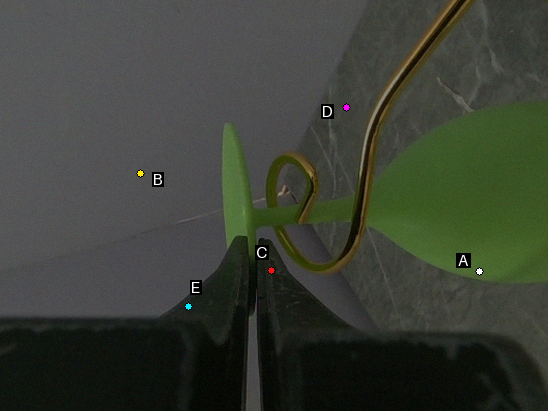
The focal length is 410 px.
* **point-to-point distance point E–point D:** 43.5 cm
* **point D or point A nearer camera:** point A
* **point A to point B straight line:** 39.3 cm
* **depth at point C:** 10.8 cm
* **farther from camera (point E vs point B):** point B
